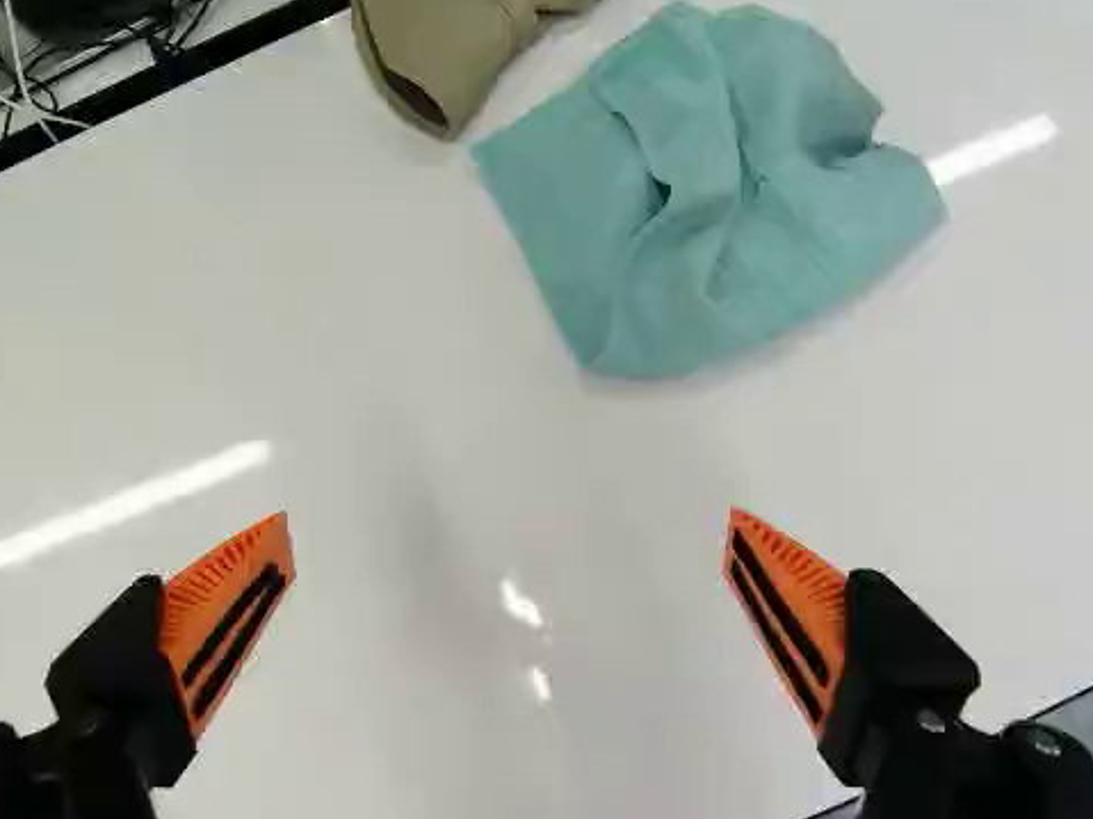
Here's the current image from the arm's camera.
Before I do anything, I need to know how wide the teal towel is. (Unit: cm) A rough figure will do. Answer: around 21 centimeters
How far back from the lens is the teal towel (cm)? A rough figure will do. Answer: around 29 centimeters
